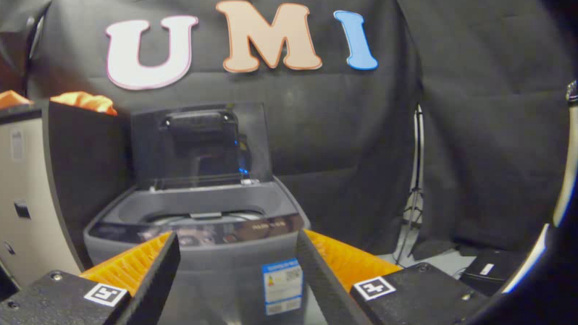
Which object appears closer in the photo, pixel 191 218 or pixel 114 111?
pixel 114 111

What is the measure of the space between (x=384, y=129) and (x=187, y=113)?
74.2 cm

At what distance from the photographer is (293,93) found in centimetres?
71.8

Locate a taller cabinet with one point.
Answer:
(2, 195)

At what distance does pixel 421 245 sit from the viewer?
45.01 inches

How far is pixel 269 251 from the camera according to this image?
1.112 ft

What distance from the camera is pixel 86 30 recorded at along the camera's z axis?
42.5 centimetres

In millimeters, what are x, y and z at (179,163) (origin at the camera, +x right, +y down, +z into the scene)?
(-301, 7, 608)

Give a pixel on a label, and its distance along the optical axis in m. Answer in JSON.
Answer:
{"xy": [282, 287], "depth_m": 0.370}

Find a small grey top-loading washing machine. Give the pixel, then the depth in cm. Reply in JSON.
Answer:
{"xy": [221, 281], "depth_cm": 31.9}

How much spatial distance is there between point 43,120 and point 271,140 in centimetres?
58.7

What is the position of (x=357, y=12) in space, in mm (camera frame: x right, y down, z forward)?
(345, -726, 817)

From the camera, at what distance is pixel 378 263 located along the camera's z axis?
10.7 cm

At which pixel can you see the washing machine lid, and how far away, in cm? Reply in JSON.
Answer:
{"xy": [201, 148], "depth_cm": 62.6}

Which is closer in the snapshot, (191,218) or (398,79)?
(191,218)

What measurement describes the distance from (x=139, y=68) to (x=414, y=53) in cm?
131.6

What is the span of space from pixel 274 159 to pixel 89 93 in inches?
23.84

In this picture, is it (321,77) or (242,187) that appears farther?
(321,77)

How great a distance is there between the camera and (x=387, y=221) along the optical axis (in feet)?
3.443

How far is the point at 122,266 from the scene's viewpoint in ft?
0.287

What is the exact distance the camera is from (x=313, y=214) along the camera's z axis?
825 millimetres

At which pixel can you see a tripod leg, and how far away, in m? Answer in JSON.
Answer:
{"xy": [413, 201], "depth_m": 1.209}
